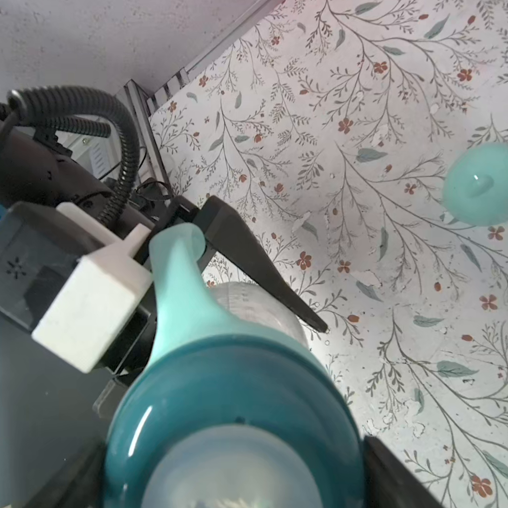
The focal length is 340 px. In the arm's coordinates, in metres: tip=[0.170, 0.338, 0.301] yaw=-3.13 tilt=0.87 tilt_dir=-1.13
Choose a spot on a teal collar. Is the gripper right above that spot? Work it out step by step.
Teal collar: pixel (225, 383)
Going straight down, the gripper lands at: (234, 458)
Offset right in the image: about 0.010 m (as if seen from straight overhead; perspective puts the point's pixel left of the landing spot)
Offset up in the image: about 0.019 m
Image right, in the arm's axes = (cos(yaw), sin(yaw)) = (cos(-3.13), sin(-3.13)) = (-1.000, -0.012)
Image up, in the arm's axes = (-sin(yaw), cos(yaw)) = (0.012, -1.000)
Move = offset right * image right + offset up * image up = 0.010 * (-1.000, -0.012) + 0.019 * (0.012, -1.000) = (-0.010, -0.019) m
Target = tip + move = (0.170, 0.338) + (-0.010, -0.019) = (0.160, 0.319) m
Length of the move = sqrt((-0.010)^2 + (-0.019)^2) = 0.021 m
Lined up (within 0.02 m)? 0.021 >= 0.02, so no
